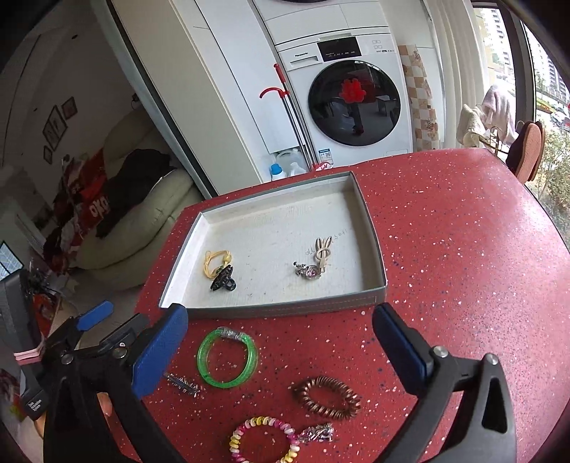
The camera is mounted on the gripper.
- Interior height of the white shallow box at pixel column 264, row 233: 3.2 cm
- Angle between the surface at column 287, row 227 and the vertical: 88°
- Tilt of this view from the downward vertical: 49°
